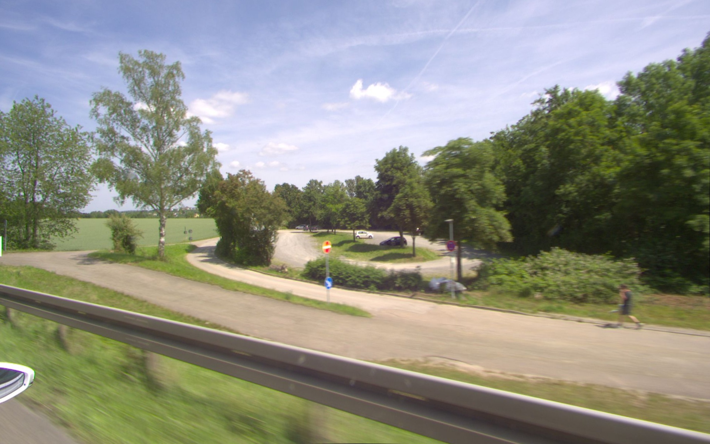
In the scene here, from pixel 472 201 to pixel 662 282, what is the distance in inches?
471

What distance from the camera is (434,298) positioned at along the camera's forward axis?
19.9m

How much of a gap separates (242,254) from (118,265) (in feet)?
39.1

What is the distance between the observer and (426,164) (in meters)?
22.4

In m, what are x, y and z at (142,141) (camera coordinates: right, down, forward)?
(-16.31, -6.42, 27.84)

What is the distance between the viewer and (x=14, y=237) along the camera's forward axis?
36526 millimetres

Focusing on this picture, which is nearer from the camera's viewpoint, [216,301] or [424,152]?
[216,301]

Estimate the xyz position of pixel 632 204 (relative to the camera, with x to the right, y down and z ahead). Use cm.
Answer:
(1616, -138, 2117)

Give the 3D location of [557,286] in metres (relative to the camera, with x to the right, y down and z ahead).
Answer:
(10.65, 2.93, 19.15)

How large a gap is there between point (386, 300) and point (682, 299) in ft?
50.4

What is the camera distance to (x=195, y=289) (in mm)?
19458

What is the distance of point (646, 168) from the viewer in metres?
21.0

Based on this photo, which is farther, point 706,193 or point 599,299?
point 706,193

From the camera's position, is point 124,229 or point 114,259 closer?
point 114,259

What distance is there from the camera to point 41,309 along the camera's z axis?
454 centimetres

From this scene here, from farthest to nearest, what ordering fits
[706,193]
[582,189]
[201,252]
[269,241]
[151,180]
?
[201,252] > [269,241] > [582,189] > [151,180] > [706,193]

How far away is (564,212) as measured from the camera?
29545 millimetres

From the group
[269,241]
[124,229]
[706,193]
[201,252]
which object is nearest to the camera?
[706,193]

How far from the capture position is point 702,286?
66.1 ft

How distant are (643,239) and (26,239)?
180 feet

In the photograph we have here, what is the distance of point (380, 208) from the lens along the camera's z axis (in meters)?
45.5

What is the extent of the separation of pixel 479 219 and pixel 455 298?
431 cm

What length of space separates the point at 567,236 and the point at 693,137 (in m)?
11.7
